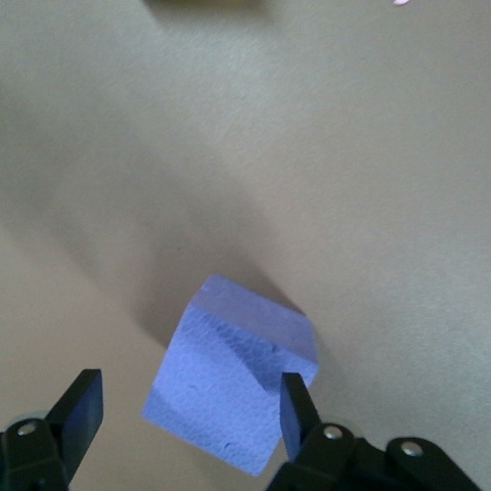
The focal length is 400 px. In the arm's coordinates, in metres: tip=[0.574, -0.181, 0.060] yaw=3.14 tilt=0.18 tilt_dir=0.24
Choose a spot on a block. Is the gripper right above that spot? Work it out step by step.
Block: at (214, 394)
Going straight down, the gripper lands at: (194, 393)
Error right in the picture ≈ 0.009 m
Error up in the picture ≈ 0.000 m
Picture right, in the arm's axes = (cos(yaw), sin(yaw)) = (cos(3.14), sin(3.14)) = (-1.000, 0.002)
Picture up, in the arm's axes = (-sin(yaw), cos(yaw)) = (-0.002, -1.000)
Move = error right × picture right + error up × picture up = 0.009 × (-1.000, 0.002) + 0.000 × (-0.002, -1.000) = (-0.009, 0.000) m
Target = tip + move = (0.574, -0.181) + (-0.009, 0.000) = (0.565, -0.181) m
Length of the move = √((-0.009)² + 0.000²) = 0.009 m
Lined up (within 0.02 m)? 0.009 < 0.02, so yes
